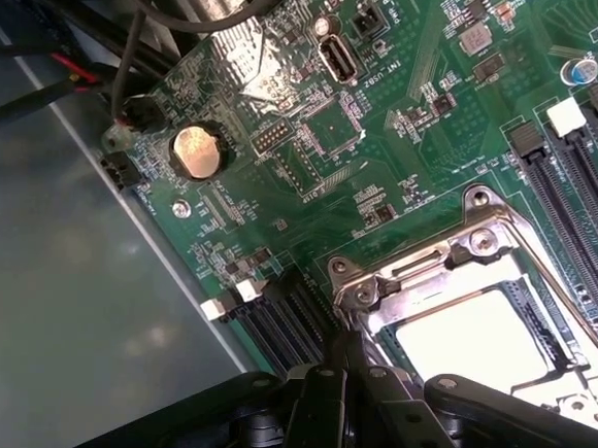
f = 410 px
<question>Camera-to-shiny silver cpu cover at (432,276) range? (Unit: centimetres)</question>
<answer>Its depth is about 13.9 cm.</answer>
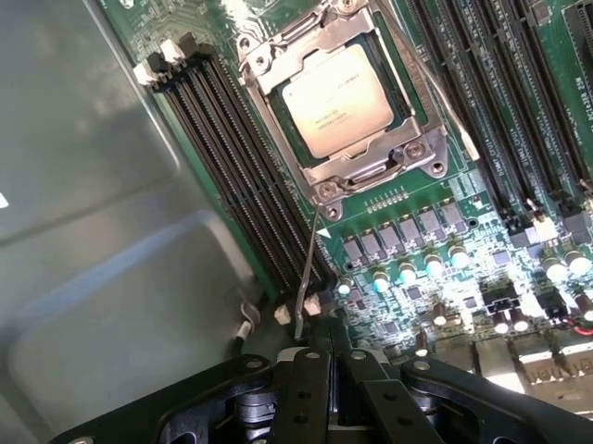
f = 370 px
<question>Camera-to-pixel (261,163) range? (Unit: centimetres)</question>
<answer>Its depth is about 19.1 cm.</answer>
